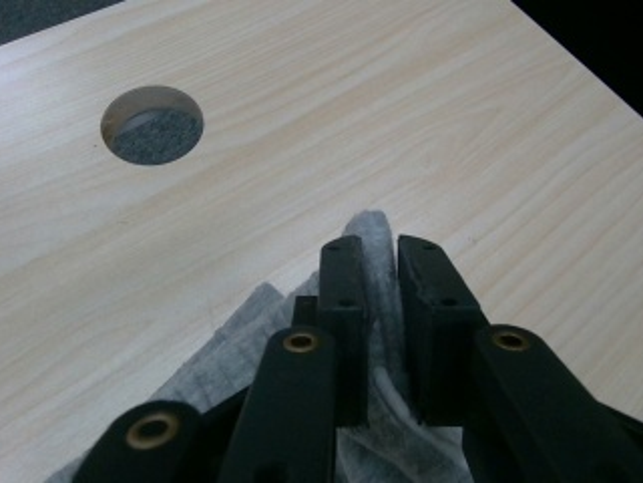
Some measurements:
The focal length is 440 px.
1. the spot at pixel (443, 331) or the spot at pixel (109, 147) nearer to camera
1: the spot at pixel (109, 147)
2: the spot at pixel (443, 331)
2: the spot at pixel (443, 331)
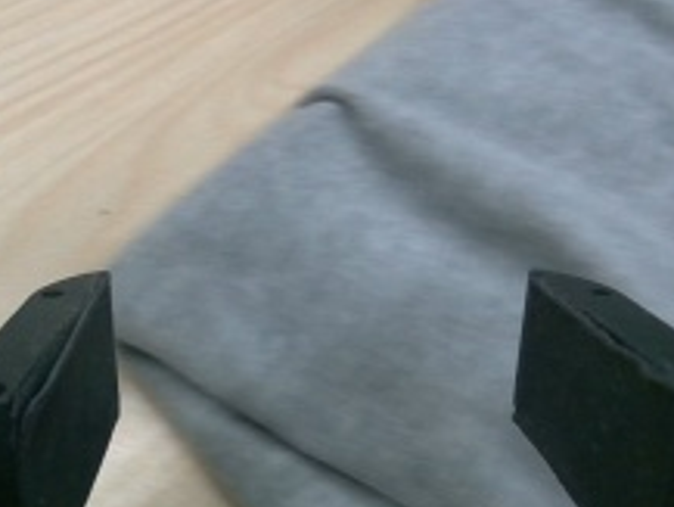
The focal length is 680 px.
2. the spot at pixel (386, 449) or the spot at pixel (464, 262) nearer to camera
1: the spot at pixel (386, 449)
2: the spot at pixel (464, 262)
1: the spot at pixel (386, 449)
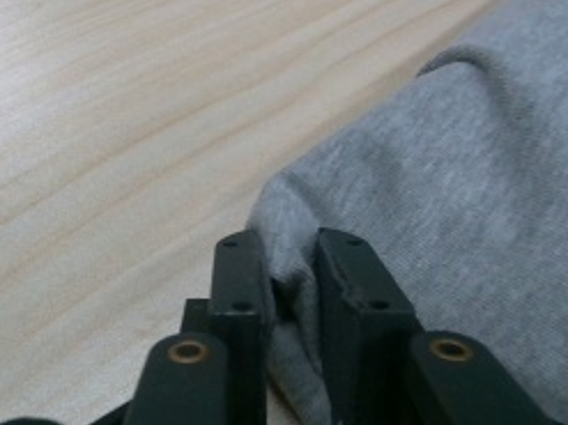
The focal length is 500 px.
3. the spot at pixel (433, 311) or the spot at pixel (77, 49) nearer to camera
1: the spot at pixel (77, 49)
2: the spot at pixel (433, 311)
2: the spot at pixel (433, 311)
